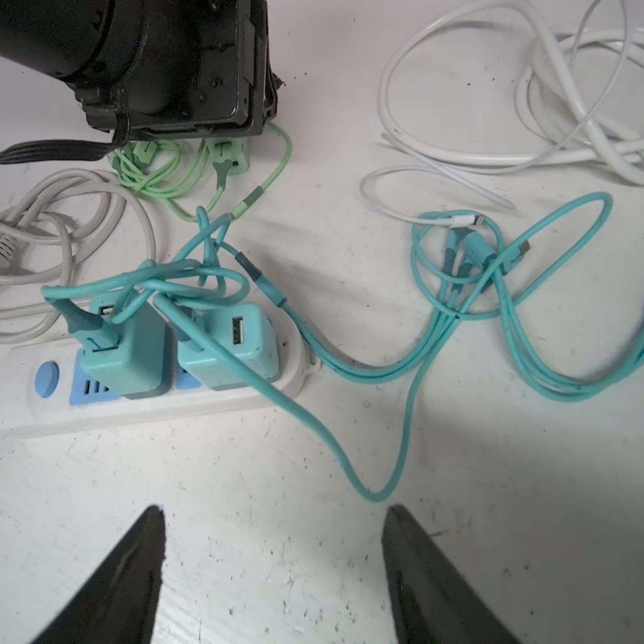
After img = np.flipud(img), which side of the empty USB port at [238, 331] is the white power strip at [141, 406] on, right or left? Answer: left
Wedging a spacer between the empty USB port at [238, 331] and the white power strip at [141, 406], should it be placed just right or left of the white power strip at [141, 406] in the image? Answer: right
